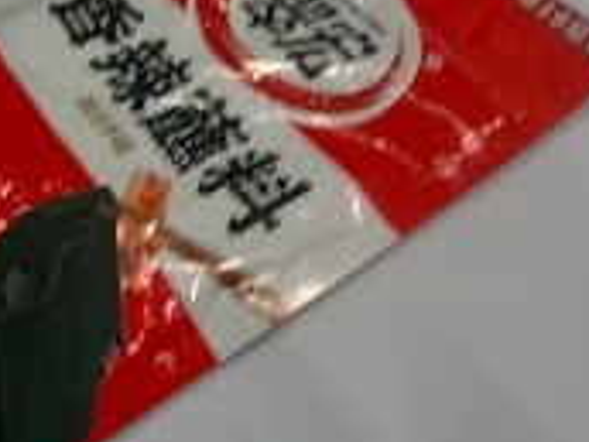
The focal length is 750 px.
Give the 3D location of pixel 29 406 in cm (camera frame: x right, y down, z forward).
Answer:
(-2.5, 1.7, 7.2)

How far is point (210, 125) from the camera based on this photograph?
0.221m

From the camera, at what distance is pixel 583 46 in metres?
0.234

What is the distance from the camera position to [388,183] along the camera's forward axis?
0.694 feet

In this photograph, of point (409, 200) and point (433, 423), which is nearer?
point (433, 423)

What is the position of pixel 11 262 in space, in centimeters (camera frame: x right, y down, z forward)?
(-2.9, 0.4, 7.9)

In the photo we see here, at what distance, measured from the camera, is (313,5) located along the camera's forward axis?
0.246 metres

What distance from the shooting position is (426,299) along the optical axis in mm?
200

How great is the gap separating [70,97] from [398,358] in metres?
0.121

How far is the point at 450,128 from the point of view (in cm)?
22.0

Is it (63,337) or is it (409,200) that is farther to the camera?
(409,200)

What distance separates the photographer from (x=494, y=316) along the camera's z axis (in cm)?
19.7

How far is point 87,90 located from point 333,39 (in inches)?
3.07

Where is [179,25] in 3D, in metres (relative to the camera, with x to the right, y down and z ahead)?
(-0.037, -0.064, 0.242)

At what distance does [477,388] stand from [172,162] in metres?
0.102

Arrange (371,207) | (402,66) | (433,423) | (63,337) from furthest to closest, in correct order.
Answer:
1. (402,66)
2. (371,207)
3. (433,423)
4. (63,337)

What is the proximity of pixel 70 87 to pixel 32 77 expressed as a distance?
0.038ft

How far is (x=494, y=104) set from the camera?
225 millimetres

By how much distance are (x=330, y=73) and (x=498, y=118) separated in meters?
0.053

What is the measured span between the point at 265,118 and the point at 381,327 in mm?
72

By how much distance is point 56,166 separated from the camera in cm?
20.5

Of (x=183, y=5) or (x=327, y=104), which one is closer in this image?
(x=327, y=104)

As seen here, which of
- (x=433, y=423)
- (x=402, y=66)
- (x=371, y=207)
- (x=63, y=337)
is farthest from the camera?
(x=402, y=66)
